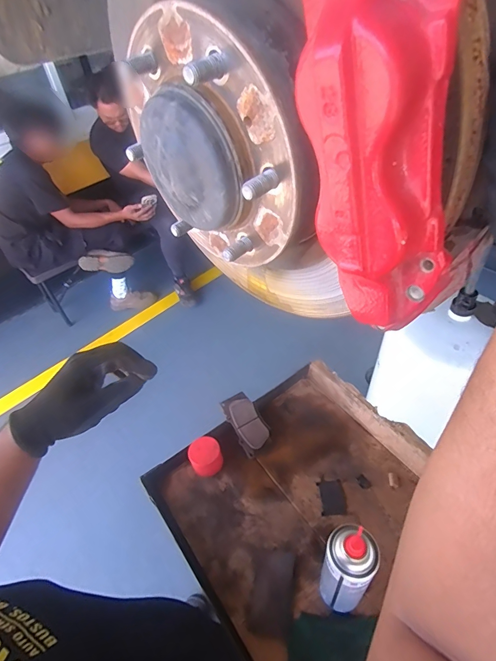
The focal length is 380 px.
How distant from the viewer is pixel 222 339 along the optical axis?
7.092ft

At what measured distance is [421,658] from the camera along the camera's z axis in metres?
0.225

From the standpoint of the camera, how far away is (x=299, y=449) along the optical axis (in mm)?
793

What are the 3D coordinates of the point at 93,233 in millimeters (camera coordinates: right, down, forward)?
(-880, -556, 2146)

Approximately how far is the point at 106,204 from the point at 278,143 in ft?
7.757

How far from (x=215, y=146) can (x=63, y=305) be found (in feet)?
8.990

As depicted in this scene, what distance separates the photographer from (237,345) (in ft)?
6.889

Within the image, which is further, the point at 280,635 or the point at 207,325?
the point at 207,325

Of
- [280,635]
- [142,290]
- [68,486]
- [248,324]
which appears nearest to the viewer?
[280,635]

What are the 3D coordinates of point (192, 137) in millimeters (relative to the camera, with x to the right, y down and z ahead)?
(-35, -122, 237)

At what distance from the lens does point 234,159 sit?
24.0 cm

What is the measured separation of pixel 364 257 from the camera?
197 mm

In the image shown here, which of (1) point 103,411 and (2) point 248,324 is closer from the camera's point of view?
(1) point 103,411

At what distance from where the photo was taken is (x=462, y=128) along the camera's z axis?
18.5 cm

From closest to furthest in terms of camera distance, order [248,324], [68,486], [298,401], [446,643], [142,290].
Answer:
[446,643] → [298,401] → [68,486] → [248,324] → [142,290]

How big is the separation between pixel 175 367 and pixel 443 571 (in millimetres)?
1969

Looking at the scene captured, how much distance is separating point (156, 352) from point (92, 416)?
1853mm

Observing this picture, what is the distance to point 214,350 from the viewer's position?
213.2 cm

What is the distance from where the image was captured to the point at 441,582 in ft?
0.753

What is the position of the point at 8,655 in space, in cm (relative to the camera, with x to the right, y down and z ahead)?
(-14.4, 19.5, 22.7)

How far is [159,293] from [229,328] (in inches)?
25.38

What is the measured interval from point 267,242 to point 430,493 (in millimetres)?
204

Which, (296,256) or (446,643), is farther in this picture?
(296,256)
